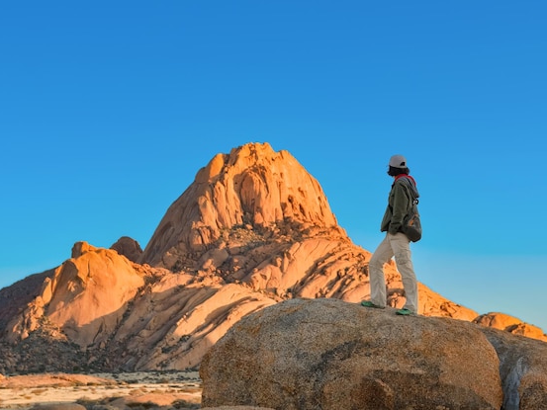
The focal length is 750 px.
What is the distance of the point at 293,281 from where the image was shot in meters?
65.6

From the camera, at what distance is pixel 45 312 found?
60612 millimetres

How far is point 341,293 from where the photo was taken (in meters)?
62.1

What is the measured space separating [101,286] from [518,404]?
51514 mm

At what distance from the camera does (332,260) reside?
223 ft

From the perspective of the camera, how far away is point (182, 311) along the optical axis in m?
58.7

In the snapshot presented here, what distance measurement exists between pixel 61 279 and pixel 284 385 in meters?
52.5

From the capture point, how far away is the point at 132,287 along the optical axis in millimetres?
62461

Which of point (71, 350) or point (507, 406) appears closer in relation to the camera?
point (507, 406)

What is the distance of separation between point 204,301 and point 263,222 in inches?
729

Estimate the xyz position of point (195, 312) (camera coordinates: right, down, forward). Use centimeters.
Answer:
(-601, 829, 5731)

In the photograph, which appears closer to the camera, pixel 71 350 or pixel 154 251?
pixel 71 350

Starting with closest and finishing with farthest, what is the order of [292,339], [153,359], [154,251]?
1. [292,339]
2. [153,359]
3. [154,251]

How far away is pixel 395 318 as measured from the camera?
13.9 m

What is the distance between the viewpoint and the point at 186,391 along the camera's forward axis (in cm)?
3184

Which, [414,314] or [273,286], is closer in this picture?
[414,314]

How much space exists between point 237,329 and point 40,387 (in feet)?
85.6

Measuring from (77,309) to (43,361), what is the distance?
6557 millimetres

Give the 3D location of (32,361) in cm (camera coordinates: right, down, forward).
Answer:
(-1772, 1148, 5474)

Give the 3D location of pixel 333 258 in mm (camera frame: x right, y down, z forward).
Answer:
(5518, 4887, 68191)

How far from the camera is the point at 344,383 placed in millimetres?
12977

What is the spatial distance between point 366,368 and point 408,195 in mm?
3418

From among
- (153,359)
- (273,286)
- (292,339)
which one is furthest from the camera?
(273,286)
